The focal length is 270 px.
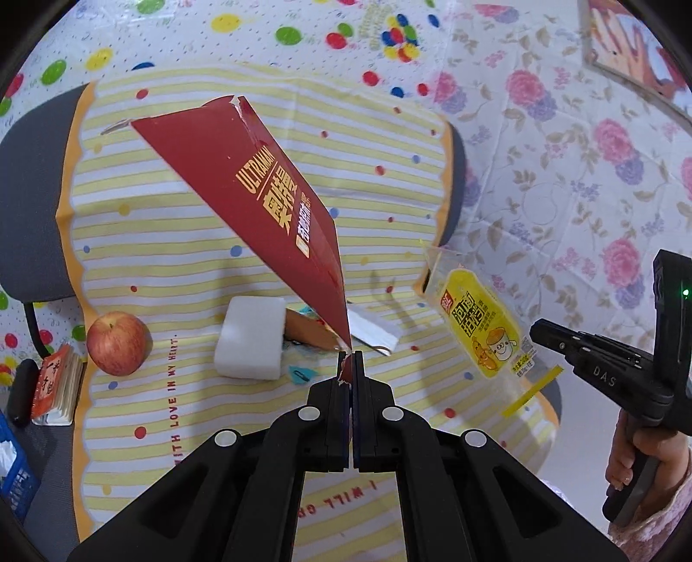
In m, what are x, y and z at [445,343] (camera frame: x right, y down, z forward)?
(0.149, 0.075, 0.384)

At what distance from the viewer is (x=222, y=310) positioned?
12.74 inches

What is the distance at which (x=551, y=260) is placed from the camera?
49.2 cm

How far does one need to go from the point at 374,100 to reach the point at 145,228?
1.152 ft

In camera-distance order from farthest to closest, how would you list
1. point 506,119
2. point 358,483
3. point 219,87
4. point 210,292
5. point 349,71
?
point 506,119, point 349,71, point 210,292, point 219,87, point 358,483

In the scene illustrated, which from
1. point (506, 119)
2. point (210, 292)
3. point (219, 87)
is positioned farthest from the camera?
point (506, 119)

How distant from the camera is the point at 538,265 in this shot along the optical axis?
1.713ft

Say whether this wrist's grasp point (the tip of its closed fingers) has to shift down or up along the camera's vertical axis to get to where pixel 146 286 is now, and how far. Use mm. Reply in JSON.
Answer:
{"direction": "up", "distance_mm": 44}

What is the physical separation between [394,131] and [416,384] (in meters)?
0.362

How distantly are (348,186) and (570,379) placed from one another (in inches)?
27.09

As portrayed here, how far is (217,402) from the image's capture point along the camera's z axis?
0.745 feet

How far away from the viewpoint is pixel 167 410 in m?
0.206

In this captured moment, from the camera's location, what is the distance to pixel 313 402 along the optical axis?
8.7 centimetres

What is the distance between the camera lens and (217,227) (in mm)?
266

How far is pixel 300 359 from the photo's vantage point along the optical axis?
11.80 inches

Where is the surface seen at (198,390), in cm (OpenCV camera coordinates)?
(-15.7, 10.1, 23.5)

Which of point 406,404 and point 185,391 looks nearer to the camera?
point 185,391

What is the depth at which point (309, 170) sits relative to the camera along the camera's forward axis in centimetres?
30.0

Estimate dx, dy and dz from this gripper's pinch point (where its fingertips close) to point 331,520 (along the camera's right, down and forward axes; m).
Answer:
(-0.013, 0.138, 0.019)

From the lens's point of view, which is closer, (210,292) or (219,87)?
(219,87)

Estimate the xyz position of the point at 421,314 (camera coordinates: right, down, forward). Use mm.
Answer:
(125, 34, 443)

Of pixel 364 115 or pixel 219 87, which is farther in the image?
pixel 364 115

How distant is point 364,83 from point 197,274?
0.522 meters

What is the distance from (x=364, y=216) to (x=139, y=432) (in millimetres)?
388

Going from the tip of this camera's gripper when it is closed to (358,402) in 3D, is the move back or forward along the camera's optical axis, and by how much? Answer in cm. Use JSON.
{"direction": "back", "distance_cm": 4.4}

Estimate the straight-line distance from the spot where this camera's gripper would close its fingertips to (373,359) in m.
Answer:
0.209

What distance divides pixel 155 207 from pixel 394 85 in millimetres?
592
